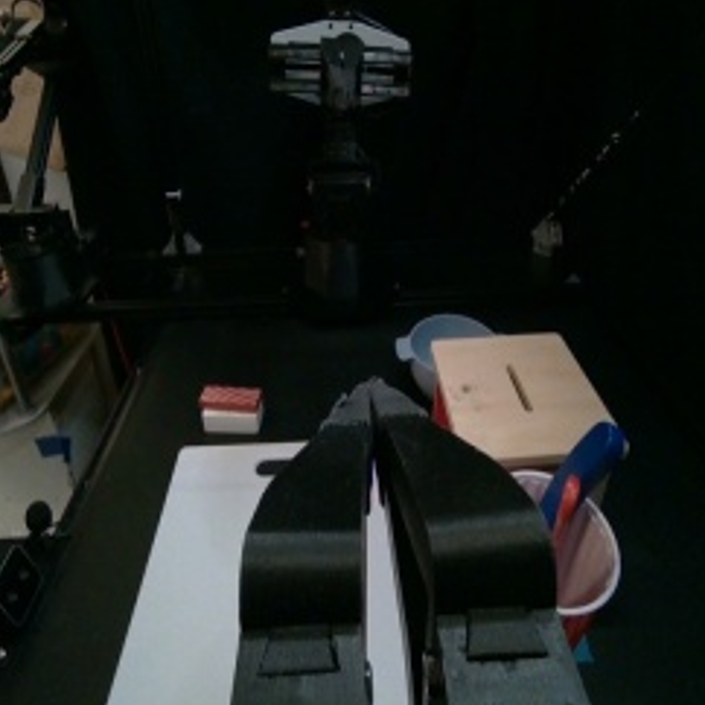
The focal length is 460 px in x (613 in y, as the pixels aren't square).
Range to the surface at (438, 269)? Report lengths in meters. Around 0.907 m
Which sits in front relative to the camera, the surface at (589, 552) or the surface at (415, 531)? The surface at (415, 531)
Tell me how far into the scene the surface at (575, 231) sits, measured from the camera. Report lengths in meters. Around 0.858 m
